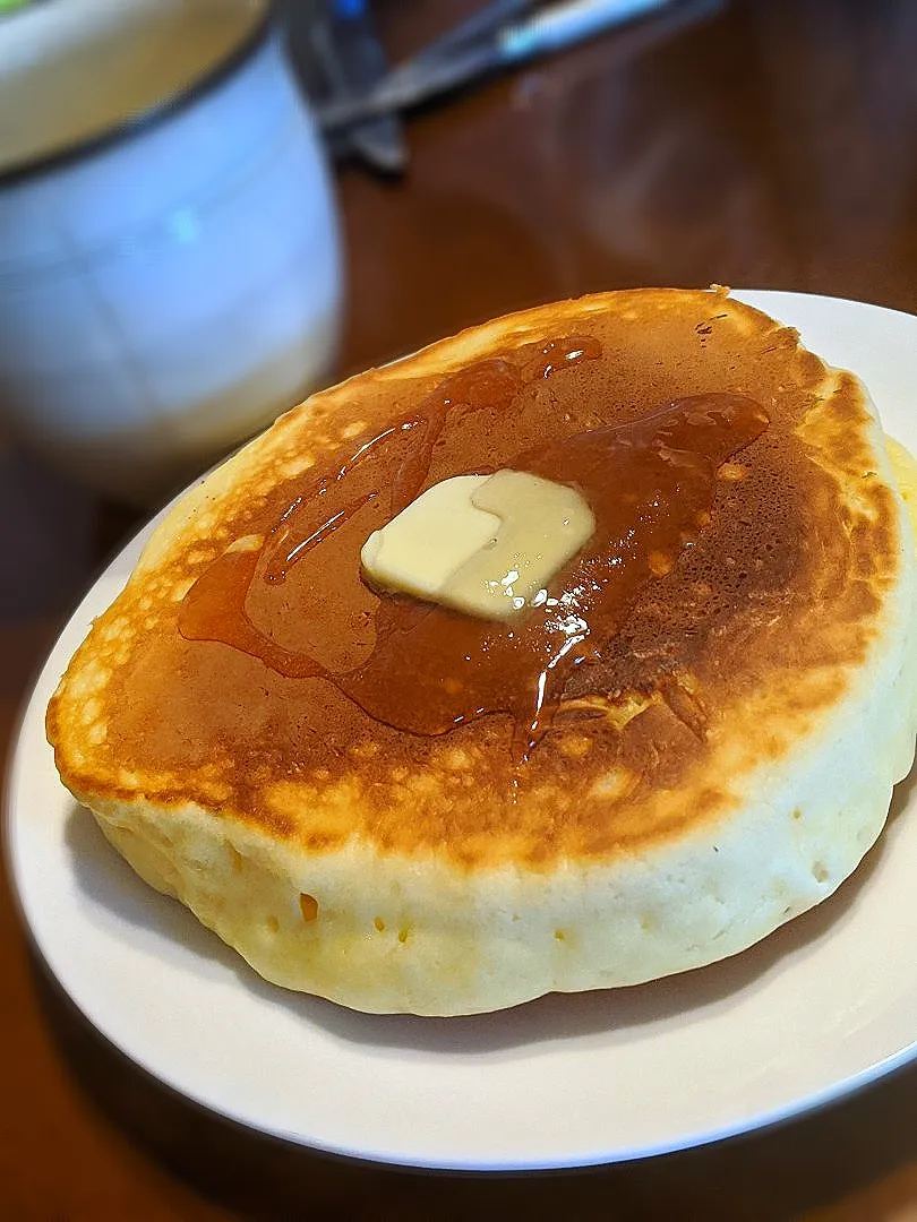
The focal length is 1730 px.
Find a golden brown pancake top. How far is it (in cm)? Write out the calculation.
Position in the image: (606, 712)
Opposite edges: (56, 742), (881, 485)
Size in pixels = sqrt((881 - 56)^2 + (742 - 485)^2) = 864 px
Actual size: about 13.1 cm
Distance = focal length * actual size / size in pixels = 1730 * 13.1 / 864 = 26.2 cm
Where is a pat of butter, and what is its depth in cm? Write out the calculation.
Position in the image: (480, 541)
Opposite edges: (363, 566), (593, 517)
Size in pixels = sqrt((593 - 363)^2 + (566 - 517)^2) = 235 px
Actual size: about 3.6 cm
Distance = focal length * actual size / size in pixels = 1730 * 3.6 / 235 = 26.5 cm
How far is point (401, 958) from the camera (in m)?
0.244
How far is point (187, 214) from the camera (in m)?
0.314
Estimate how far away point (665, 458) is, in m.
0.270
